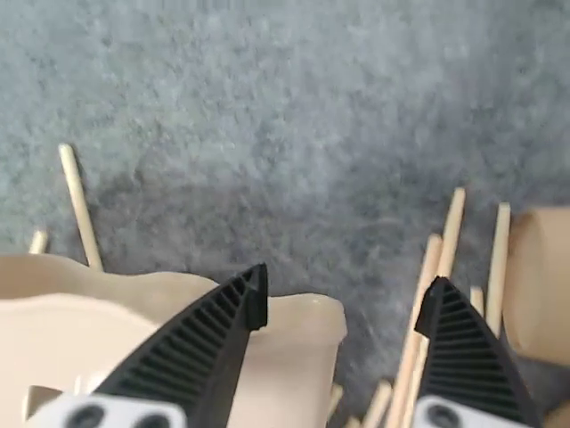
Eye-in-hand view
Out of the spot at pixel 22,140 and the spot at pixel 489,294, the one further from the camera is the spot at pixel 22,140.
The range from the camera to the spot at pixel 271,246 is 0.184 m.
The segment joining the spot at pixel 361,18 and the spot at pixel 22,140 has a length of 0.177 m.
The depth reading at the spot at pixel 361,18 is 0.183 m.
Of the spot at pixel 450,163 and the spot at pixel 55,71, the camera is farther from the spot at pixel 55,71.
